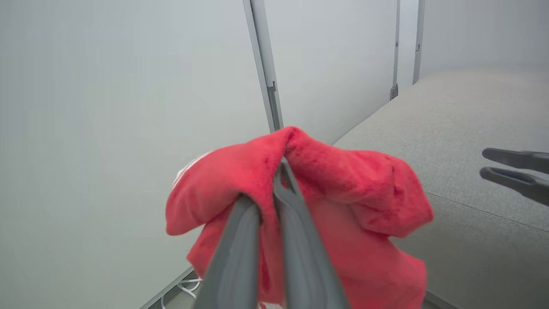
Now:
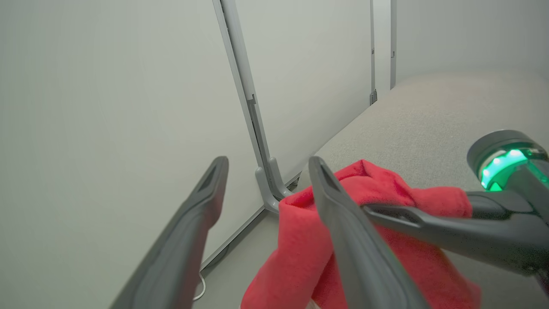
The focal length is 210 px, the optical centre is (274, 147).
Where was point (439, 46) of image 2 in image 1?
[469, 40]
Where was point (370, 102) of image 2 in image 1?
[391, 96]
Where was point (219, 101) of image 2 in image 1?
[240, 86]
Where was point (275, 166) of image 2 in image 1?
hidden
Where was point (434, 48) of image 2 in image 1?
[463, 43]
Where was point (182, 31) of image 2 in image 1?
[209, 13]
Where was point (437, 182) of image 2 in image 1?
[464, 176]
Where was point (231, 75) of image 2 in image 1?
[254, 60]
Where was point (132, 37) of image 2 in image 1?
[161, 16]
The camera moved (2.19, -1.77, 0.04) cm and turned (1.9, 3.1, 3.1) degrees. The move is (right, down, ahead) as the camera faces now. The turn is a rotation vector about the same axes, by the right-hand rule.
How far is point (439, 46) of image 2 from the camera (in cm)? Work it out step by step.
Match in image 1: (469, 40)
Lens distortion: too large to triangulate
Depth by eye ≈ 112.2 cm
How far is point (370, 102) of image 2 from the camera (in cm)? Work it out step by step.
Match in image 1: (391, 96)
Lens distortion: small
With the camera's turn undone = (391, 96) rotated by (-1.9, -3.1, -3.1) degrees = (373, 99)
Disparity in x = 373 - 370 = 3 px, too small to triangulate
Depth by eye ≈ 151.8 cm
